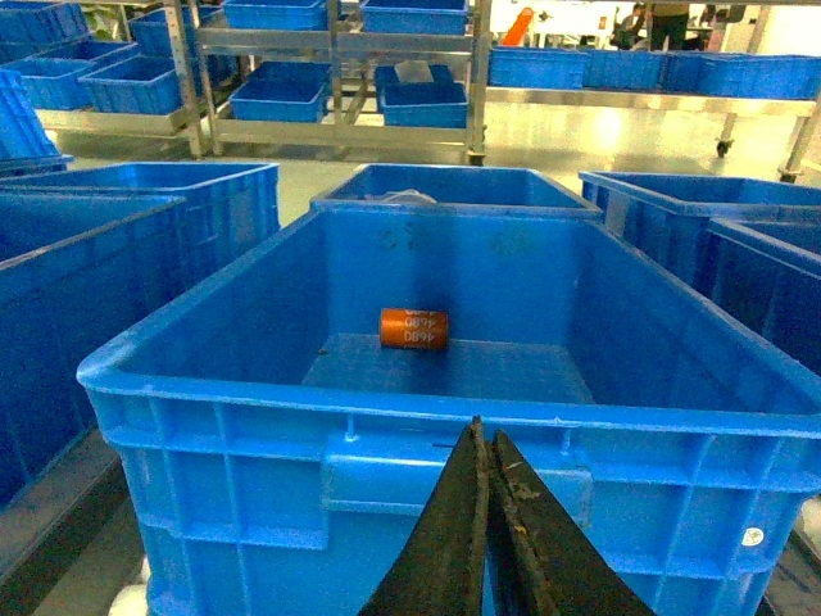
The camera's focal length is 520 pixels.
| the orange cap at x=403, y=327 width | 4.3 cm. |
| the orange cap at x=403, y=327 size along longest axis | 7.8 cm. |
